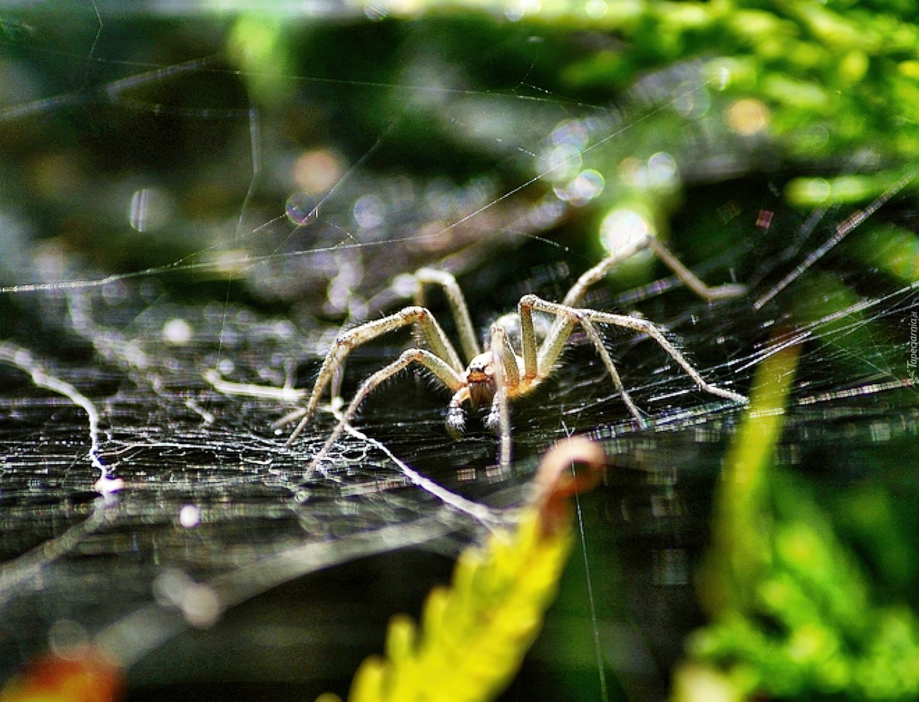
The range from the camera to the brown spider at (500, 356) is 7 cm.
